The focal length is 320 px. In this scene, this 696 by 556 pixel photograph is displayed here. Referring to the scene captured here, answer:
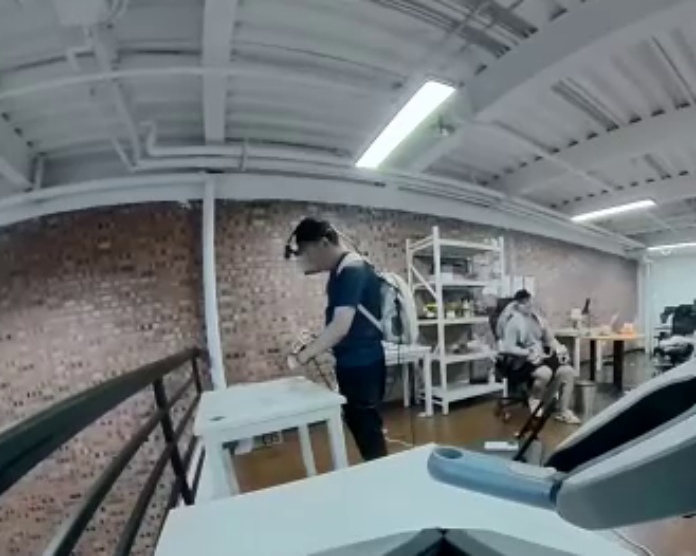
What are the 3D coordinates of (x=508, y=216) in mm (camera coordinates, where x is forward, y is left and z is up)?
(4453, -2287, 1018)

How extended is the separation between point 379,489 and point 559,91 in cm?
323.2

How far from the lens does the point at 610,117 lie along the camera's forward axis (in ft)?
8.046

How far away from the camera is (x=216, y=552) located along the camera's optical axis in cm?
38.9

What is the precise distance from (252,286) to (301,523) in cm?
300.7

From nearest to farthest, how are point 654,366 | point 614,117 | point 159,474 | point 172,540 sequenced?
point 172,540 → point 159,474 → point 614,117 → point 654,366

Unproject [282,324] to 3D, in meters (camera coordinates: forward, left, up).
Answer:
(3.343, 0.673, -0.452)

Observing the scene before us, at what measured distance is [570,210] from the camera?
469.1cm

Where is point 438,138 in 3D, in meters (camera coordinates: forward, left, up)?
(3.057, -0.799, 1.378)

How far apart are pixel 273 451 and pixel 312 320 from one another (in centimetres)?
137.0

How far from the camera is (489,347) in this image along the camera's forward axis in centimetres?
362.0

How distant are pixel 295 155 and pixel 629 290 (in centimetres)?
636.0

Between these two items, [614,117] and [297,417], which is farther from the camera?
[614,117]

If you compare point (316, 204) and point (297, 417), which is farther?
point (316, 204)

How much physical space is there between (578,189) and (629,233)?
4.904 ft

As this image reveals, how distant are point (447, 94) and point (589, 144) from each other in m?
2.220

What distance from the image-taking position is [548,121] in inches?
109.71

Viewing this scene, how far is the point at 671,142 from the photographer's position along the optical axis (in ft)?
6.928

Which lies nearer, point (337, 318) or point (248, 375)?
point (337, 318)

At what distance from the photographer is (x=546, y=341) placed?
270.7cm

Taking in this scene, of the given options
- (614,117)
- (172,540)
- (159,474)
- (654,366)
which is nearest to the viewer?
(172,540)

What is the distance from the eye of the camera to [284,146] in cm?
360.5

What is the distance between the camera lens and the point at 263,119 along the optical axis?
311.1 cm
